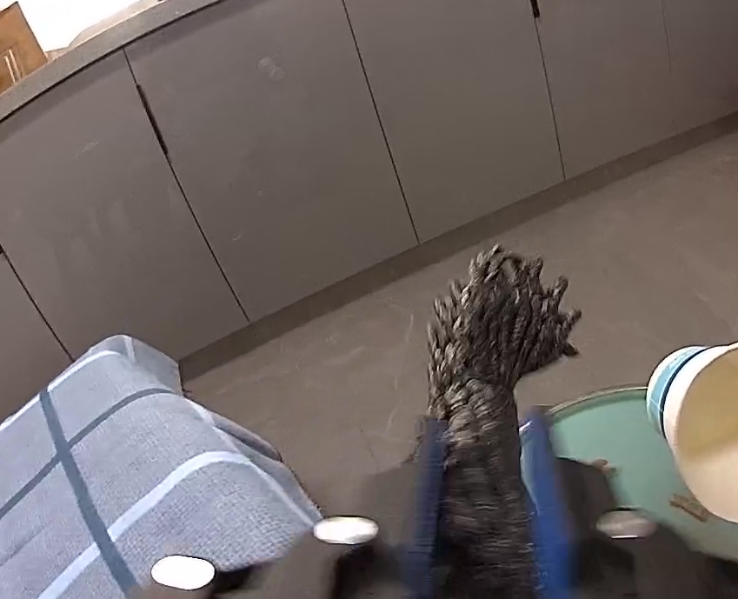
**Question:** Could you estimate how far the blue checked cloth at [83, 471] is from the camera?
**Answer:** 0.294 meters.

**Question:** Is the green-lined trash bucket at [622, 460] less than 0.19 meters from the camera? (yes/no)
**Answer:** No.

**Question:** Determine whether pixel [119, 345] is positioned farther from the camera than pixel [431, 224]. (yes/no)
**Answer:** No.

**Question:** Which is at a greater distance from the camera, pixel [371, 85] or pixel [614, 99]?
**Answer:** Pixel [614, 99].

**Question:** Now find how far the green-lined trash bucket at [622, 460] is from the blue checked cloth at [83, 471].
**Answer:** 0.359 meters.

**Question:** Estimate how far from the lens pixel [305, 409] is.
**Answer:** 1.044 meters.

